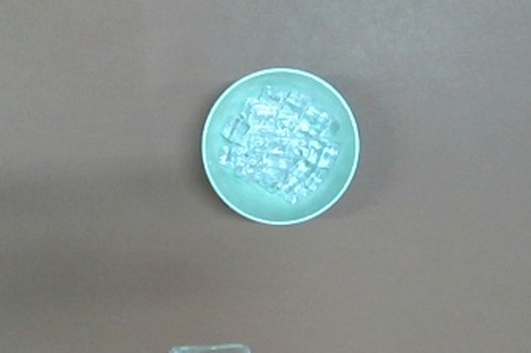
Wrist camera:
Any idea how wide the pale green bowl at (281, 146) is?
Something like 13.8 cm.
